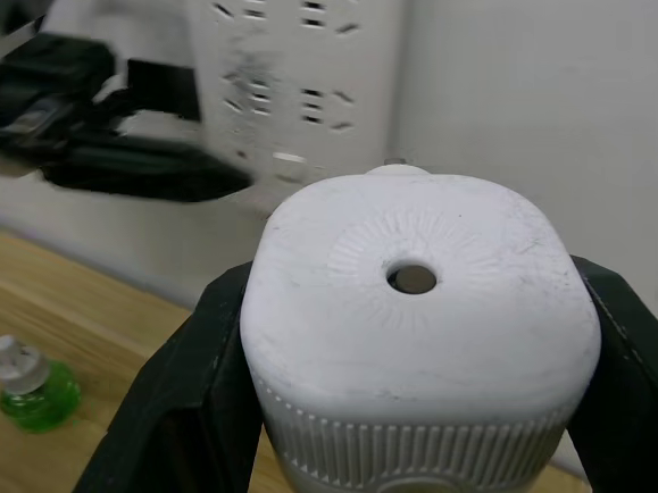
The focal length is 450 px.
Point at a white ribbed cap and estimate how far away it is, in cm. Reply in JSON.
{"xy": [24, 365], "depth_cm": 27.0}
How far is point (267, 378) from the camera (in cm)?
6.1
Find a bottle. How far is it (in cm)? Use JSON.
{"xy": [41, 393], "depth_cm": 28.8}
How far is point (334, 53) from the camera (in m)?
0.177
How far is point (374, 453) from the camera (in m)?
0.062
